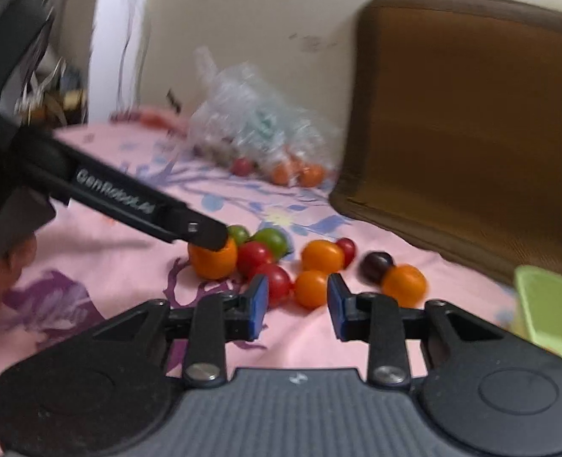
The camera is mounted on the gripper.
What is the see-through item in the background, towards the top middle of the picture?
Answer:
It is a clear plastic bag with some small red and orange round items in or near it.
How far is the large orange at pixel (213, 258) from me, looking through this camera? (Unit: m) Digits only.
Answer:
0.213
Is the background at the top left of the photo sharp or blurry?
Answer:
The background at the top left is blurry.
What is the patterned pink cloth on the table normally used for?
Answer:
It is normally used to cover and protect a table.
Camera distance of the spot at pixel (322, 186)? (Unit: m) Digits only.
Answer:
0.456
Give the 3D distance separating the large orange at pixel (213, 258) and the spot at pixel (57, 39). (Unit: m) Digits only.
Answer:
1.177
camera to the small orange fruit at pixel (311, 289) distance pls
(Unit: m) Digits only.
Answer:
0.208
